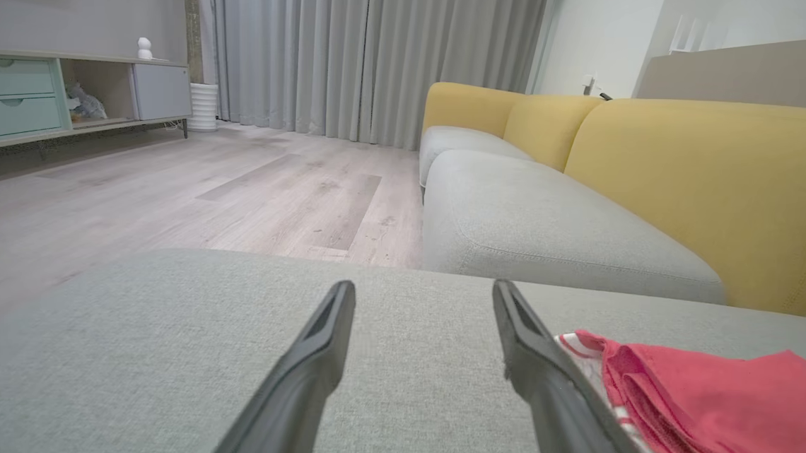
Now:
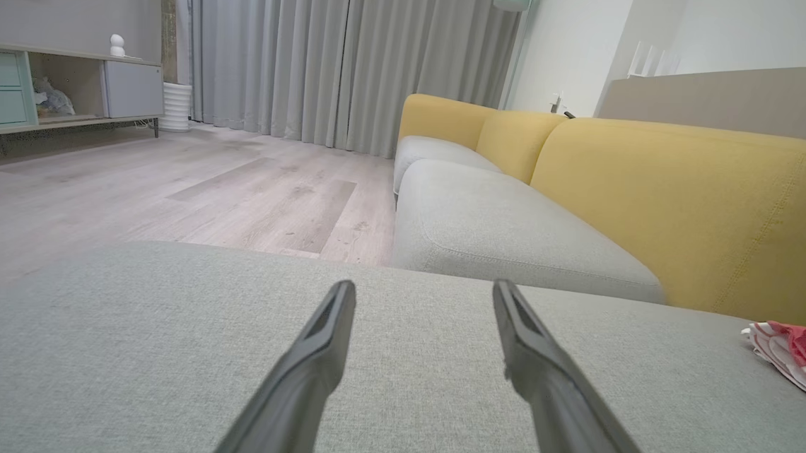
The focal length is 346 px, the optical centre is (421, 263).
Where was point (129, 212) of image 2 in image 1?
[160, 213]
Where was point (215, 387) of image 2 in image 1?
hidden
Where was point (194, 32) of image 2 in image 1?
[217, 32]
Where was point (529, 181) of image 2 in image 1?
[563, 169]
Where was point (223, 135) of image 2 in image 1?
[250, 133]
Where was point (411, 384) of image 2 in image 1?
[471, 425]
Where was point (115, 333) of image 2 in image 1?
[133, 362]
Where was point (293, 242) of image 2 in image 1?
[321, 239]
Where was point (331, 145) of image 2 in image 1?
[355, 139]
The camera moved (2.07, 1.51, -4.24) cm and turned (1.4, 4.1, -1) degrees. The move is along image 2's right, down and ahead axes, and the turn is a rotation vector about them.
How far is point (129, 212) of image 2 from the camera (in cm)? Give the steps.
Match in image 1: (160, 213)
Lens distortion: too large to triangulate
Depth ≈ 124.7 cm
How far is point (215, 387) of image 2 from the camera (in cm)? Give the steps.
Match in image 1: hidden, so can't triangulate
Depth ≈ 21.5 cm
